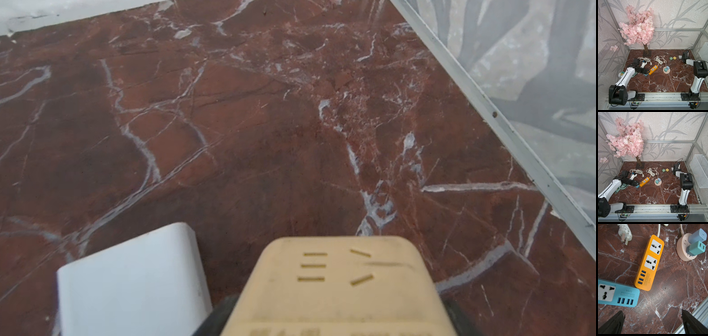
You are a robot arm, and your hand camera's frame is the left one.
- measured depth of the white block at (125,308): 12.0cm
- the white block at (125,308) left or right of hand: left
